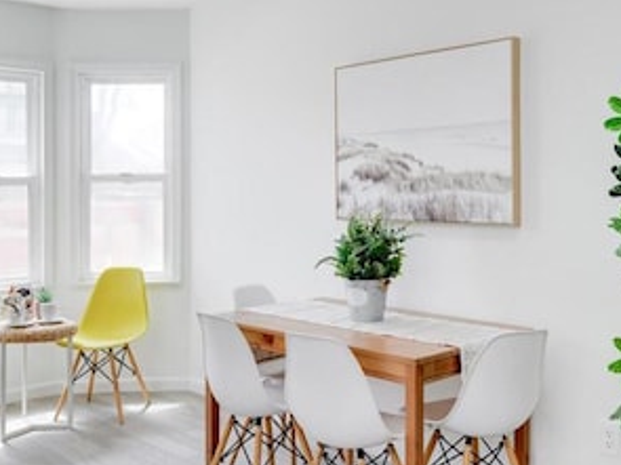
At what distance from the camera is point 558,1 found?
324 centimetres

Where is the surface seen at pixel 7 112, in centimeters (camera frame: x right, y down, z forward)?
(-195, -78, 504)

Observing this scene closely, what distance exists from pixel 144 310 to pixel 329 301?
4.69 ft

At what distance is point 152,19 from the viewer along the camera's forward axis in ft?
17.2

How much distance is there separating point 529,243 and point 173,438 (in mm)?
2252

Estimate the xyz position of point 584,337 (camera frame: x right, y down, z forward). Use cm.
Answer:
(109, 42, 320)

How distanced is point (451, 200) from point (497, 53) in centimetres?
68

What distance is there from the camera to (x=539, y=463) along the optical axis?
3388mm

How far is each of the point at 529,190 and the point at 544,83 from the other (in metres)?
0.45

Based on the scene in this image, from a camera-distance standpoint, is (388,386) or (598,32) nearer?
(598,32)

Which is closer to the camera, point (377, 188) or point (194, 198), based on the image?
point (377, 188)

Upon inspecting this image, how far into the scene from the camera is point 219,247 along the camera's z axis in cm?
505

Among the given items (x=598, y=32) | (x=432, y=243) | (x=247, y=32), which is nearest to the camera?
(x=598, y=32)

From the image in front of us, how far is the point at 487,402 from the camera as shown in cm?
289

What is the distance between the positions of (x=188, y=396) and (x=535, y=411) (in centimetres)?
256

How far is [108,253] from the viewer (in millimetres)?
5340

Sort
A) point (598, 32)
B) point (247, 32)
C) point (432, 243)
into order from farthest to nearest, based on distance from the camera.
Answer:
1. point (247, 32)
2. point (432, 243)
3. point (598, 32)

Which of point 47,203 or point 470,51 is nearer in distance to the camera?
point 470,51

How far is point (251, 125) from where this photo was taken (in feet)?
15.7

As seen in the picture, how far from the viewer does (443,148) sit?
366cm

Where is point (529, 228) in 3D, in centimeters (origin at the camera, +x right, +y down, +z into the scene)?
(93, -2, 336)

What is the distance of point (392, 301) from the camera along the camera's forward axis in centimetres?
395

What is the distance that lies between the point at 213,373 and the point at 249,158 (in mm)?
1849
